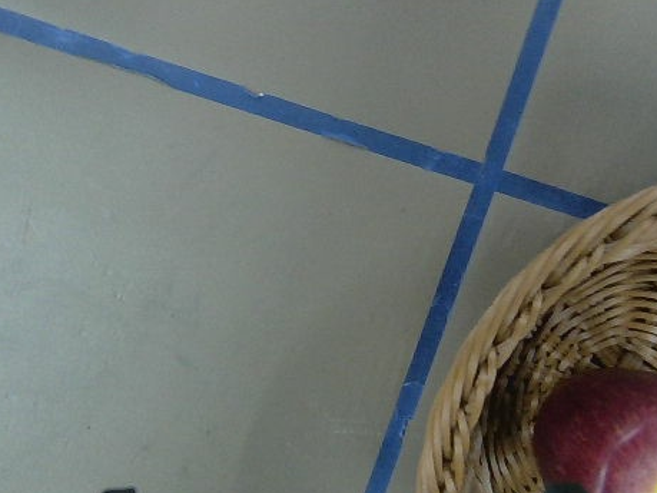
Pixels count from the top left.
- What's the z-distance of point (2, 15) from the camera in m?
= 0.274
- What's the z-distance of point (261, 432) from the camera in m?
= 0.314
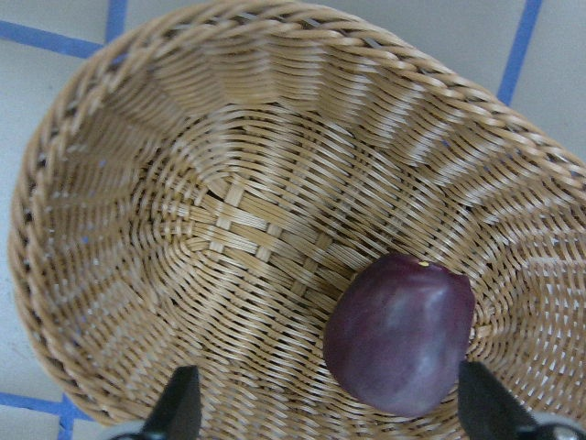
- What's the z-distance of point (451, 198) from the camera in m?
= 0.269
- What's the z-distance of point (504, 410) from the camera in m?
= 0.115
